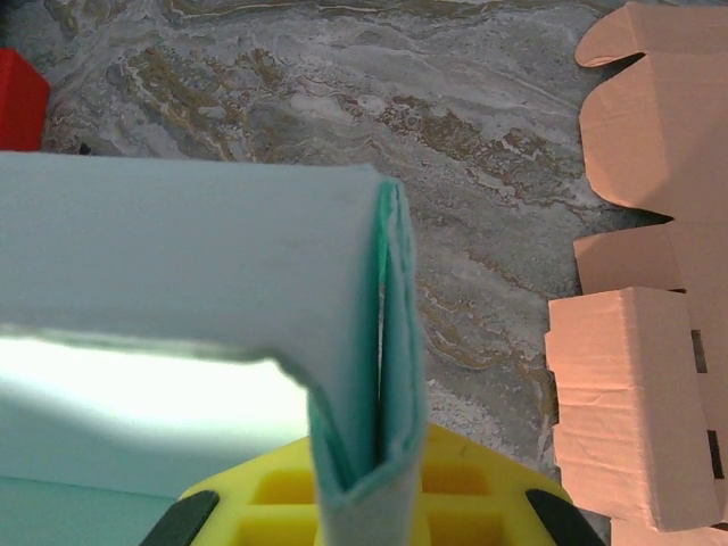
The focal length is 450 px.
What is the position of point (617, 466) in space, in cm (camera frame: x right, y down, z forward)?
(10.8, 8.3, 18.8)

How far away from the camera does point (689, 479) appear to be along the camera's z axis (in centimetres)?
18.6

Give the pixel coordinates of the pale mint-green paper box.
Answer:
[172,274]

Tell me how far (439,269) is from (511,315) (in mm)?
44

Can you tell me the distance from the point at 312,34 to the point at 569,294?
217mm

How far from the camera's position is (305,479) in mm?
72

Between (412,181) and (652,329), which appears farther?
(412,181)

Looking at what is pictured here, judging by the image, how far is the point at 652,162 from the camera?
0.782 ft

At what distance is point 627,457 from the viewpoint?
0.607ft

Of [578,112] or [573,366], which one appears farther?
[578,112]

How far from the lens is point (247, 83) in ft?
0.870

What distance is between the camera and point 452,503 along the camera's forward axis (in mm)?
60

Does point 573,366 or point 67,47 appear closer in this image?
point 573,366

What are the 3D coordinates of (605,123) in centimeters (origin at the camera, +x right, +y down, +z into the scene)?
(13.8, -8.6, 25.3)

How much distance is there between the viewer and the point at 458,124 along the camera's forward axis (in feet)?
0.854

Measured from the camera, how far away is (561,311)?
0.221 metres

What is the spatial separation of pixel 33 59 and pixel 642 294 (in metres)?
0.361

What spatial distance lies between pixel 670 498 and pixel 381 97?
243mm
